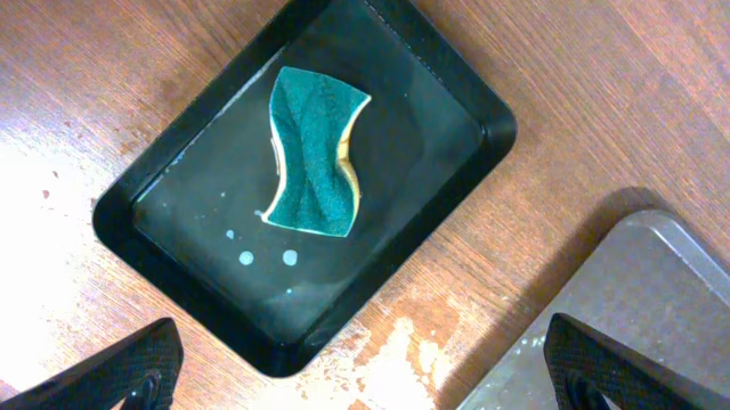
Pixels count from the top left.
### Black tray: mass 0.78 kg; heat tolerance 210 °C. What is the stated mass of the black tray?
The stated mass of the black tray is 0.78 kg.

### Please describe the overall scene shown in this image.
The image shows a brown wooden surface from above, with a black rectangular tray holding a curved green item that has pale edges. A grey object with a rounded corner is partly visible at the right, and dark gripper fingers appear at the lower corners. Bright light reflects off parts of the wood.

### What depth does the camera see the green sponge at pixel (x=314, y=154) at in cm?
about 26.9 cm

### Let me know the depth of pixel (x=252, y=268). Give it in cm.
about 30.0 cm

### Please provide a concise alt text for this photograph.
A green sponge-like item lies in a dark tray on a wooden surface, viewed from above.

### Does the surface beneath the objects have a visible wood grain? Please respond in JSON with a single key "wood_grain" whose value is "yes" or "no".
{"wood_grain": "yes"}

